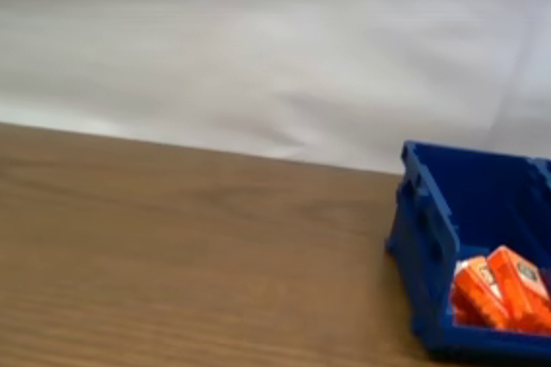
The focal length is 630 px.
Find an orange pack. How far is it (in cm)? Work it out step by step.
Position in the image: (534, 309)
Edge pixels: (503, 247), (541, 333)
Size in the image = sqrt((541 - 503)^2 + (333 - 247)^2) = 94 px
Physical size ≈ 5.7 cm
Distance from the camera = focal length * physical size / size in the image = 630 * 5.7 / 94 = 38.2 cm
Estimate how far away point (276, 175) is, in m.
0.58
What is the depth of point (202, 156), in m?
0.60
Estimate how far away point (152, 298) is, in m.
0.41
